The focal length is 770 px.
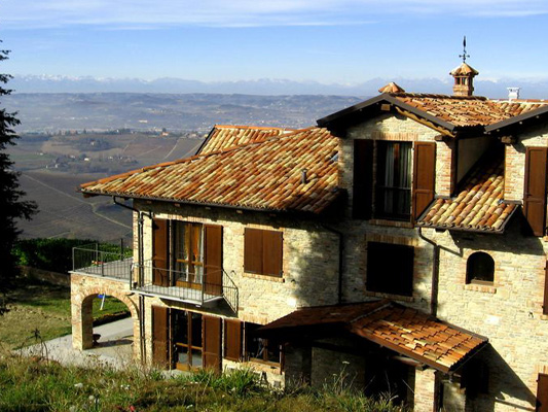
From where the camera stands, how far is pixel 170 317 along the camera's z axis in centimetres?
2248

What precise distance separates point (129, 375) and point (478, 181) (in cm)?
974

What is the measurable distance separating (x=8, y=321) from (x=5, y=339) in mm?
3066

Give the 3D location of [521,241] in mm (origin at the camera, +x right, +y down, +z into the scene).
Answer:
(5464, 783, 17174)

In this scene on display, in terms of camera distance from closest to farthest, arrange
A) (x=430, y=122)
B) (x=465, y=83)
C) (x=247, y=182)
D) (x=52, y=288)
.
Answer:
(x=430, y=122) < (x=247, y=182) < (x=465, y=83) < (x=52, y=288)

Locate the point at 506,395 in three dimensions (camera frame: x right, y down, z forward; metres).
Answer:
(5.29, 4.30, 17.73)

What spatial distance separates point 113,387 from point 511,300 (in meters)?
9.54

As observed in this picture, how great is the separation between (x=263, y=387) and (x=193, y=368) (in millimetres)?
9346

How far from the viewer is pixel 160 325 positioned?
22.7 m

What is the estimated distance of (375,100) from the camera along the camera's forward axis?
18.1 meters

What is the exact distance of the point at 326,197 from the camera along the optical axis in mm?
18995

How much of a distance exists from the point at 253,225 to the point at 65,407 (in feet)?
33.4

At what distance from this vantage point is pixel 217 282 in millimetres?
21270

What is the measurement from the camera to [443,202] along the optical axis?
17869 millimetres

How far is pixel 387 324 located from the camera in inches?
674

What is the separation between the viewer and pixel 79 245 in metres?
38.0

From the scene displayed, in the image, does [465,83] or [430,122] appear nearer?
[430,122]

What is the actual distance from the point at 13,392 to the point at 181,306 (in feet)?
35.6

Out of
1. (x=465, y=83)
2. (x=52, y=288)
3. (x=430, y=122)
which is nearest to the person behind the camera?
(x=430, y=122)

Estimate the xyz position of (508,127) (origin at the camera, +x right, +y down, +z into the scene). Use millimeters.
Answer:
(5070, -1703, 16831)

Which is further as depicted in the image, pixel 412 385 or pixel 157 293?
pixel 157 293

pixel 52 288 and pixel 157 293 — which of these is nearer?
pixel 157 293

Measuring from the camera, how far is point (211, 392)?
12.3 m
